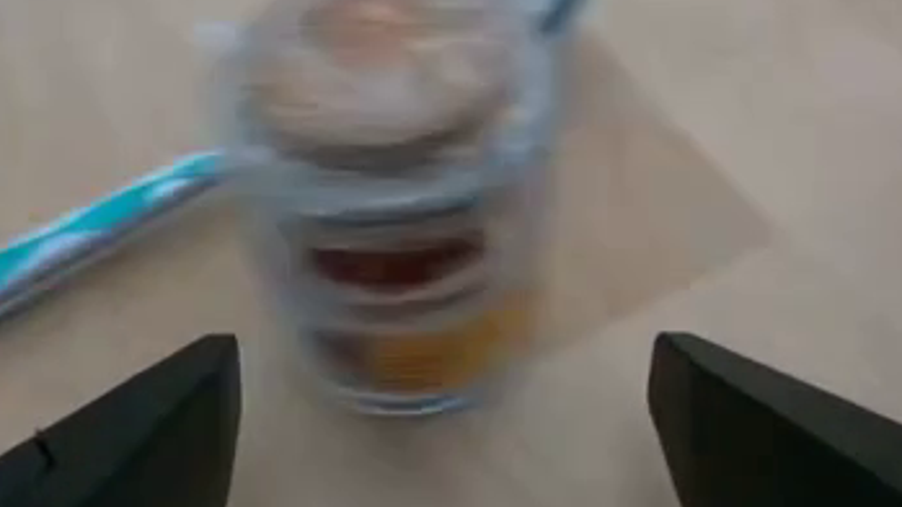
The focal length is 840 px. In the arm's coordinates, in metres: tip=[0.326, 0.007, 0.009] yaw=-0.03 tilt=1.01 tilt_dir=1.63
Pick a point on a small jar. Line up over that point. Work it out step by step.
Small jar: at (391, 65)
Going straight down, the gripper lands at: (443, 365)
Error right in the picture: about -0.002 m
Error up in the picture: about 0.015 m
Picture right, in the arm's axes = (cos(yaw), sin(yaw)) = (cos(-0.03), sin(-0.03)) = (1.000, -0.030)
Picture up, in the arm's axes = (-sin(yaw), cos(yaw)) = (0.030, 1.000)
Move = error right * picture right + error up * picture up = -0.002 * (1.000, -0.030) + 0.015 * (0.030, 1.000) = (-0.002, 0.015) m
Target = tip + move = (0.326, 0.007) + (-0.002, 0.015) = (0.324, 0.022) m
Length of the move = sqrt((-0.002)^2 + 0.015^2) = 0.015 m
Already lined up (within 0.02 m)? 0.015 < 0.02, so yes
